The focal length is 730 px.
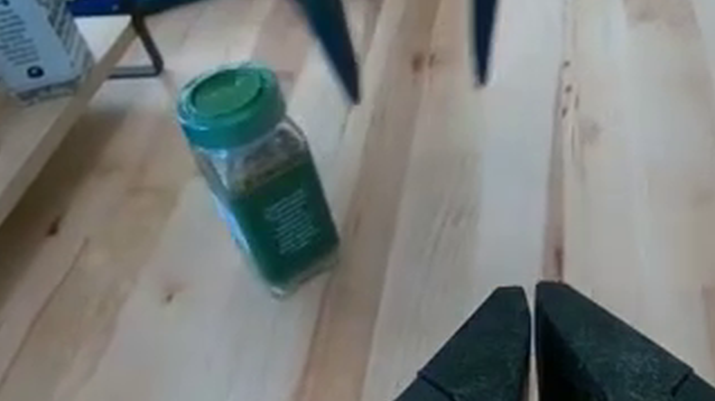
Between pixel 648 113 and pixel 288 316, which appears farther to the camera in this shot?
pixel 648 113

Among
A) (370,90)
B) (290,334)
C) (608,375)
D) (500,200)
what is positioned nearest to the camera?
(608,375)

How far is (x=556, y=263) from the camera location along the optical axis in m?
0.344

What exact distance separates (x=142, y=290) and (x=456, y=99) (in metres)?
0.211

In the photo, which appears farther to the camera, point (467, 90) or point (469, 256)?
point (467, 90)

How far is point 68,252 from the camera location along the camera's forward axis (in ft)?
1.393

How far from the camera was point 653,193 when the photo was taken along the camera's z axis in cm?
36.1

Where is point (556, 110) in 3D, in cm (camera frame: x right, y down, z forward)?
(12.0, -5.4, 42.3)

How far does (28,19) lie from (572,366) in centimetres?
41.3

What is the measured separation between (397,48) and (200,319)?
0.771 ft

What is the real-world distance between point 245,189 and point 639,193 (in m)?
0.199

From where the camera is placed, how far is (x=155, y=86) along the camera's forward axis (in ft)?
1.732

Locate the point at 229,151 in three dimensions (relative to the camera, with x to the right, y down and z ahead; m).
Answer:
(-0.051, -0.020, 0.307)

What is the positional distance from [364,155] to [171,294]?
13.0cm

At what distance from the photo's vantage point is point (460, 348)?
0.081 meters

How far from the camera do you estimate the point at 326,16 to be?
0.289m

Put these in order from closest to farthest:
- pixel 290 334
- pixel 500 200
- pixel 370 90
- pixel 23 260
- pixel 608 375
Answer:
pixel 608 375, pixel 290 334, pixel 500 200, pixel 23 260, pixel 370 90

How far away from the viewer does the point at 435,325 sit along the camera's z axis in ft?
1.099

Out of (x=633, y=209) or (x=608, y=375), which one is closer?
(x=608, y=375)

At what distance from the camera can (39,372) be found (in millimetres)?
368

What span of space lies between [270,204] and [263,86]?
54mm

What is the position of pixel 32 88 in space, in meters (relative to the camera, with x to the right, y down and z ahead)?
(-0.186, -0.065, 0.447)

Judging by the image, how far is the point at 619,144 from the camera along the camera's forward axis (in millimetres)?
391
